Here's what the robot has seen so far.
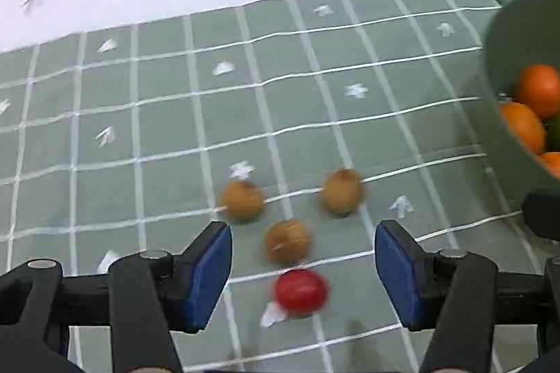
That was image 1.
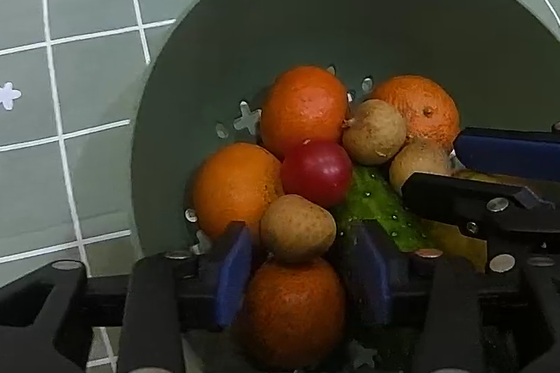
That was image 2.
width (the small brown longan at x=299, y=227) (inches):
1
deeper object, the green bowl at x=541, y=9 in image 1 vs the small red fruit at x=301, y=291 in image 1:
green bowl
